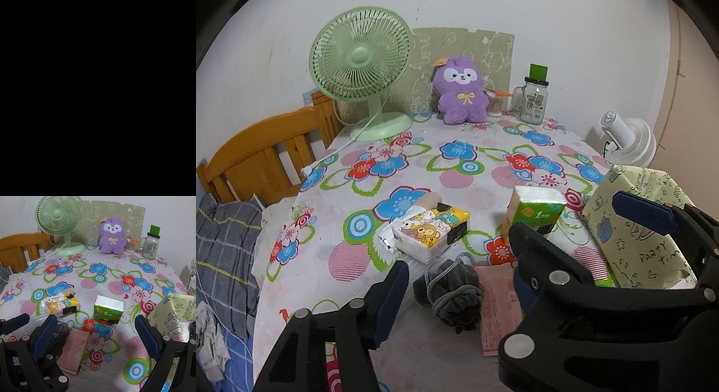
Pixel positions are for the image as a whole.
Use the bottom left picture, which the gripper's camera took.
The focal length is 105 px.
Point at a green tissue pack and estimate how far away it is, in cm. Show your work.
Pixel: (108, 311)
Edges: (94, 308), (122, 315)
Size in the image = √((122 - 94)² + (315 - 308)²) = 29 px
Real size ≈ 5.2 cm
Distance from the camera = focal length · real size / size in the image = 105 · 5.2 / 29 = 18.8 cm
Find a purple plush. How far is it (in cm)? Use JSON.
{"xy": [111, 237], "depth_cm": 47.8}
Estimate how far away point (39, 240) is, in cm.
58.6
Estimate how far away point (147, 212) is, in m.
0.451
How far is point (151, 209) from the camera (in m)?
0.434
